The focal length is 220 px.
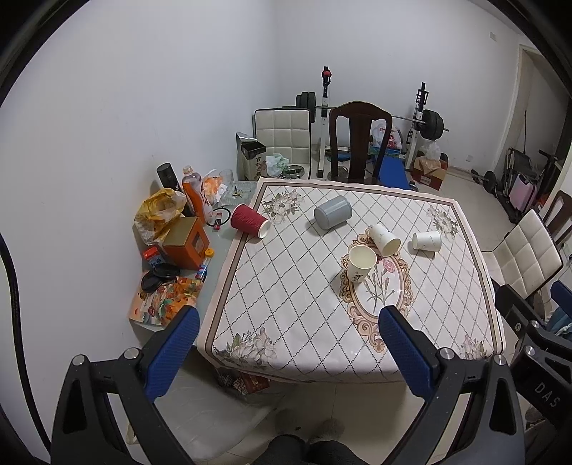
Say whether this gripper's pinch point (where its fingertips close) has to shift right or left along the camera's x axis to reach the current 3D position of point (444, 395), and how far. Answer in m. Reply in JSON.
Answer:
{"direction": "right", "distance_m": 0.052}

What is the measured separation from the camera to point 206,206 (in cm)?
70.4

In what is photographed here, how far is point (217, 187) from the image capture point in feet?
2.632

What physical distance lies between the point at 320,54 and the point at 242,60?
1.113 meters

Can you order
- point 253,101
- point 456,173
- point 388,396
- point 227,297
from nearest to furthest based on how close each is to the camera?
point 227,297 < point 388,396 < point 253,101 < point 456,173

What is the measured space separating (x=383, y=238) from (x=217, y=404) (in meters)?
0.704

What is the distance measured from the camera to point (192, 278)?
1.955ft

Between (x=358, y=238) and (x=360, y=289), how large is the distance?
0.578 ft

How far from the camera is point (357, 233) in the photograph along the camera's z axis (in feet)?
2.207

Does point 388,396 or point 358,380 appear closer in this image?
point 358,380

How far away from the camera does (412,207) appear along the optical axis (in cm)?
74.4

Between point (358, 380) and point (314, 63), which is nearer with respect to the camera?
point (358, 380)

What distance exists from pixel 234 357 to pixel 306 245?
376mm

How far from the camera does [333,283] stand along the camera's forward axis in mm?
566

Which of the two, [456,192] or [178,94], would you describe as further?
[456,192]

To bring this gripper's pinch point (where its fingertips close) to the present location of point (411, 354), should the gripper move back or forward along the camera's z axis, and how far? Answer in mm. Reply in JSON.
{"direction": "back", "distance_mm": 58}

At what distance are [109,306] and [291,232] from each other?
23.71 inches

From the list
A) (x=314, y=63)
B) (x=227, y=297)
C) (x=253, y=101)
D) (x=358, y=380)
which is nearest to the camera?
(x=358, y=380)

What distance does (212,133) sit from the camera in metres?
0.904

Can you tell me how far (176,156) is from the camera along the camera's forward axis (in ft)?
2.245

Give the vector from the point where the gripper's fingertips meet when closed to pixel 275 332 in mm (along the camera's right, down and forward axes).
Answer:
(-29, 181, 357)

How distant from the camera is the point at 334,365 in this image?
1.397 feet

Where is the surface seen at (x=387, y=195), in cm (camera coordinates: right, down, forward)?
(39.4, -17.9, 79.0)

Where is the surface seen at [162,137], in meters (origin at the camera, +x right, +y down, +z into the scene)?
(-0.418, -0.347, 0.584)

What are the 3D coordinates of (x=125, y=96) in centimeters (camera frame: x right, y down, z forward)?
(-44.7, -40.0, 37.6)

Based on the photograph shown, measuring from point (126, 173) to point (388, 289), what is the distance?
2.604 feet

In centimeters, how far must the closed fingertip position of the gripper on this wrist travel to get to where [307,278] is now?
45.8
